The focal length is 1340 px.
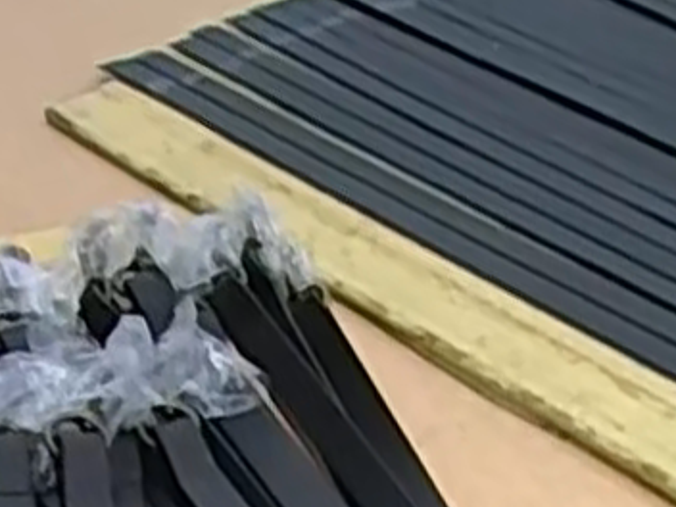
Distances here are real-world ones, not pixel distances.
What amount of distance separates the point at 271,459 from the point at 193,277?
0.358 ft

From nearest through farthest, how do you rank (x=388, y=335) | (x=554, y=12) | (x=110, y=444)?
1. (x=110, y=444)
2. (x=388, y=335)
3. (x=554, y=12)

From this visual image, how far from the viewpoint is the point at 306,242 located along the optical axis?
0.58 meters

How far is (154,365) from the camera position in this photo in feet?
1.60

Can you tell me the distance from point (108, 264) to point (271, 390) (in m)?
0.11

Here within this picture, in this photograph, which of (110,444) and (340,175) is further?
(340,175)

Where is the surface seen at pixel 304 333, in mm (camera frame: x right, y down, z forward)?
(-13, 31, 529)

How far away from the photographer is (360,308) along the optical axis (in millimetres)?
548

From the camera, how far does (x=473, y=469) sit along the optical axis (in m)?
0.49

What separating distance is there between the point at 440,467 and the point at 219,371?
0.09 meters

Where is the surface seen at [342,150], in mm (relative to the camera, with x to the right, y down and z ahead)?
(3, -48, 641)

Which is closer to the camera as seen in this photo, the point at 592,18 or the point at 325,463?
the point at 325,463

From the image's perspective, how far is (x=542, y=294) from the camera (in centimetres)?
55.8

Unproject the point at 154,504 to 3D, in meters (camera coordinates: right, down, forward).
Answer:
(-0.061, 0.084, 0.455)

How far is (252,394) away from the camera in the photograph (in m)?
0.49

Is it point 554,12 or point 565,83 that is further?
point 554,12

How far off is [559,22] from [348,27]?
0.387 ft

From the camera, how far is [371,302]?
0.55m

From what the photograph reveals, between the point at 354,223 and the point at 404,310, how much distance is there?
0.213 feet

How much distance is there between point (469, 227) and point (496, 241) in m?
0.01

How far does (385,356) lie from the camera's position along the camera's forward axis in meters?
0.52

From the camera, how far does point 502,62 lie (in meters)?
0.71

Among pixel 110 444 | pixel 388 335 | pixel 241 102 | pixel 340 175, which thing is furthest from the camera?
pixel 241 102
